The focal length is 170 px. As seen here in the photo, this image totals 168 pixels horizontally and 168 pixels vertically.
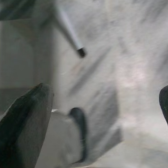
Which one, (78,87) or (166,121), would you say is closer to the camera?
(166,121)

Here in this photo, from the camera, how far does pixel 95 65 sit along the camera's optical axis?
2.135ft

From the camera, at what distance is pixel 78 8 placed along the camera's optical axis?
2.240 feet

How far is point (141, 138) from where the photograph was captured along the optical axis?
613 mm

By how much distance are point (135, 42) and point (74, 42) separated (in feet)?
0.798

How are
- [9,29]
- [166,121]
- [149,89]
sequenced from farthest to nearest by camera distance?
[9,29]
[149,89]
[166,121]

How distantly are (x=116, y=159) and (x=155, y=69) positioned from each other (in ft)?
1.233

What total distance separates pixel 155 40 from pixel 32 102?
66.7 cm

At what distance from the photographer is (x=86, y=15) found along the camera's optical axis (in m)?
0.675

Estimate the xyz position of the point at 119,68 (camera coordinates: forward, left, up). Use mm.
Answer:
(641, -138, 61)

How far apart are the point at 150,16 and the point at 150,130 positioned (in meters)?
0.449

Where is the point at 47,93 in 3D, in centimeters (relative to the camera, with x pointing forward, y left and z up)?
(9.4, 2.0, -0.5)

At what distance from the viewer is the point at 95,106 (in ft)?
2.094

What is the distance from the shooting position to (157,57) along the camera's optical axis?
24.84 inches

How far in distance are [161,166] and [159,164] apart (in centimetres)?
1.3

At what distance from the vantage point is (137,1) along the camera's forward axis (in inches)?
26.08

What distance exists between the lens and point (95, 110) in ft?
2.090

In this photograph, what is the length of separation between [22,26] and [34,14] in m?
0.075

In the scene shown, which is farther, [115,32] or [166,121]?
[115,32]

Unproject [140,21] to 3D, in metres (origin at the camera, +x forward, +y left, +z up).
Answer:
(0.651, -0.229, 0.251)

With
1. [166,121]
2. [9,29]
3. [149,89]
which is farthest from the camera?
[9,29]

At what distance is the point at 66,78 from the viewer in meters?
0.659

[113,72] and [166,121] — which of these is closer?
[166,121]
